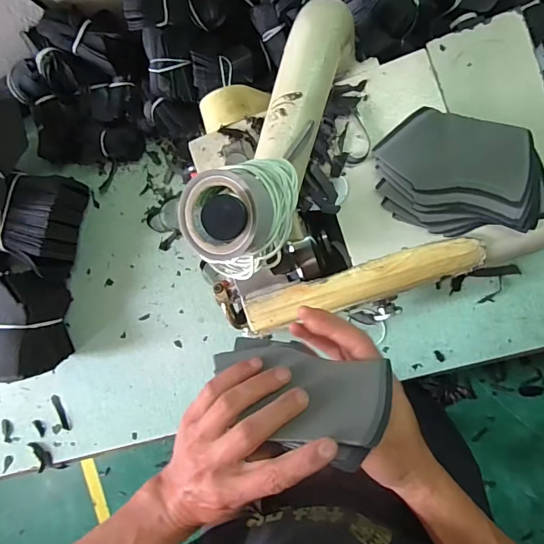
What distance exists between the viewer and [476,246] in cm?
38.4

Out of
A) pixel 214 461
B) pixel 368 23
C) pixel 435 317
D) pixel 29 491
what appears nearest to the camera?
pixel 214 461

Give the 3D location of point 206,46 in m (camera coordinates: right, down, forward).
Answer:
(-0.077, -0.269, 0.486)

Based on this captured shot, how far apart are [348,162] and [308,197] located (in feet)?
0.169

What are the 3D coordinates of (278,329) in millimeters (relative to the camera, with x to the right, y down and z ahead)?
(8, 61, 448)

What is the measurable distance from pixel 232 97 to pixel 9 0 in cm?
26.8

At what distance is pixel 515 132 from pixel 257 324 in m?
0.304

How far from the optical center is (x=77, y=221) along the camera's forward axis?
1.922 ft

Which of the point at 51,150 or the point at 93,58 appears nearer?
the point at 93,58

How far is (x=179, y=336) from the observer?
592mm

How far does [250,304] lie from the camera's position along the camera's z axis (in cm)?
43.3

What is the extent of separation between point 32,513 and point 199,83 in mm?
1621

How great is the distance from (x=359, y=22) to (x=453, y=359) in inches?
16.10

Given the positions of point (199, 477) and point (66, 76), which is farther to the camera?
point (66, 76)

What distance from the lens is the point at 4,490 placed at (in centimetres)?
144.3

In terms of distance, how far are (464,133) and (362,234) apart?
129 millimetres

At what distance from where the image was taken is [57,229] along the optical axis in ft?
1.798

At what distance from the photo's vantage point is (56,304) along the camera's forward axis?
61.1 cm

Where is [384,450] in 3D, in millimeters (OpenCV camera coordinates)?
(85, 134, 318)

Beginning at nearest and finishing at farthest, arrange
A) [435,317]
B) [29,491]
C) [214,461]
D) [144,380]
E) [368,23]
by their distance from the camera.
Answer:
1. [214,461]
2. [368,23]
3. [435,317]
4. [144,380]
5. [29,491]

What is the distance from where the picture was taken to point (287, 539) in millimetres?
328

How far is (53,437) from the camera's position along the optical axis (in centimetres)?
62.7

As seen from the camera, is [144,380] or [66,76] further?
[144,380]
